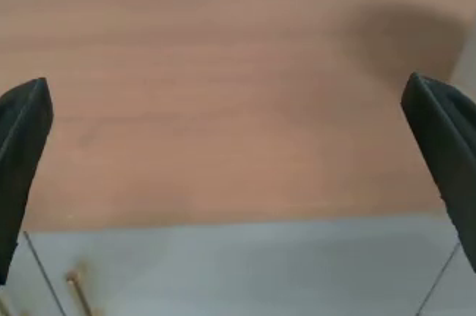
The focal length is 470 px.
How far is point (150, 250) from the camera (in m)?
0.404
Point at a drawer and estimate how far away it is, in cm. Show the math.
Location: (302, 288)
Edges: (59, 300), (432, 283)
Apparent span = √((432 - 59)² + (300 - 283)²) = 373 px
True span ≈ 38.8 cm
Depth = focal length × true span / apparent span = 470 × 38.8 / 373 = 48.9 cm
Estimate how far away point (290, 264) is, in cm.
44.1
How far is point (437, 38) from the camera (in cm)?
54.5
